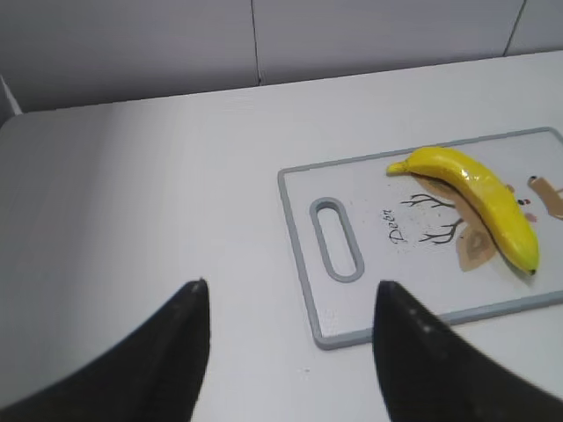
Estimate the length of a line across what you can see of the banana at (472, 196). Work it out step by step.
Real size ≈ 16.3 cm
Endpoints: (412, 152), (537, 243)
Apparent size = √((537 − 412)² + (243 − 152)²) = 155 px
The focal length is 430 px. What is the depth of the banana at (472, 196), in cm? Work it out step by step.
Depth = focal length × real size ÷ apparent size = 430 × 16.3 ÷ 155 = 45.2 cm
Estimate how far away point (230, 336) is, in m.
0.407
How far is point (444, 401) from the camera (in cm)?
7.3
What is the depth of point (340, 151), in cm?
55.8
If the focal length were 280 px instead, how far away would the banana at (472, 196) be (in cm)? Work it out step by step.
Depth = focal length × real size ÷ apparent size = 280 × 16.3 ÷ 155 = 29.4 cm
